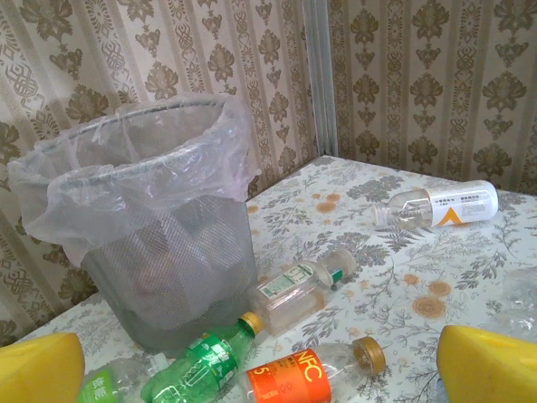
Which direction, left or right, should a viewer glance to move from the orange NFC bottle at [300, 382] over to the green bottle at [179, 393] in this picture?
Left
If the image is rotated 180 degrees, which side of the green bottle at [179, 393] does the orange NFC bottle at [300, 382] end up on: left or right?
Left
